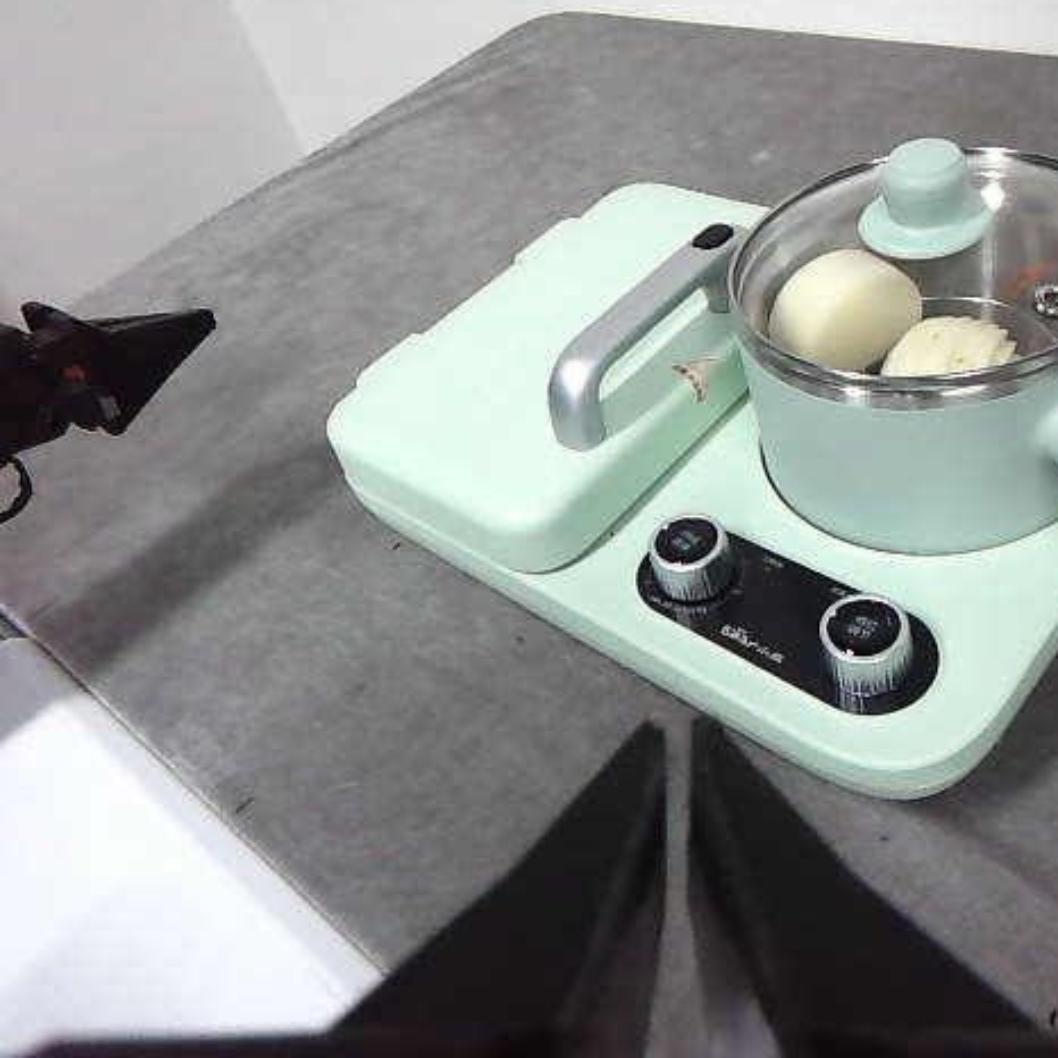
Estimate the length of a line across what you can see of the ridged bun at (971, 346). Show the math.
True span ≈ 4.6 cm
Endpoints: (895, 346), (1015, 346)
Apparent span = 1015 − 895 = 120 px
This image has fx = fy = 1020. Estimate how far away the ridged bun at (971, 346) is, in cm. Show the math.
Depth = focal length × true span / apparent span = 1020 × 4.6 / 120 = 39.1 cm
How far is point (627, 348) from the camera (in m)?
0.446
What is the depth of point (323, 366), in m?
0.701
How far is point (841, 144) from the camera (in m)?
0.769
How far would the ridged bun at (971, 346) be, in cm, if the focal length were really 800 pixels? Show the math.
Depth = focal length × true span / apparent span = 800 × 4.6 / 120 = 30.7 cm
